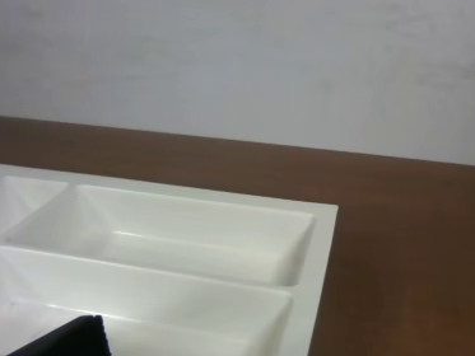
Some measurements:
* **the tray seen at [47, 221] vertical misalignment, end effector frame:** down by 11.1 centimetres
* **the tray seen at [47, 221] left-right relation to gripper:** left
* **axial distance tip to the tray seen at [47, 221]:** 25.0 centimetres
